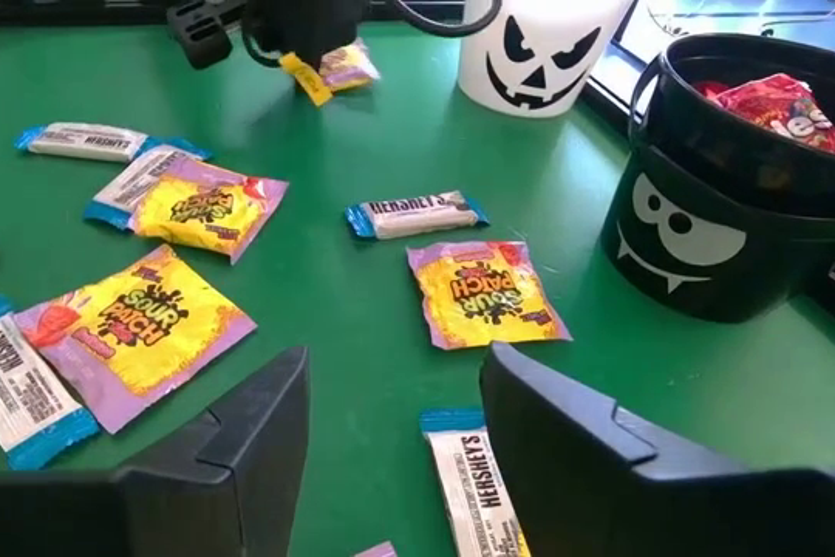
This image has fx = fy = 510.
Q1. With a forward move of 50 centimeters, do the fingertips end up beyond where they'd be level with the white bucket located at <532, 54>?
A1. Yep

Q2. Is the robot's gripper left of the white bucket located at <532, 54> in this frame?
A2. Yep

Q3. Answer right or left: where is the white bucket located at <532, 54> relative to the top red packet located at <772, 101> in the photo?
A3. Left

Q4. Does the white bucket located at <532, 54> lie closer to the camera than the top red packet, or farther from it?
A4. Farther

Q5. Which vertical direction in the frame moves the gripper toward the white bucket located at <532, 54>?
A5. Up

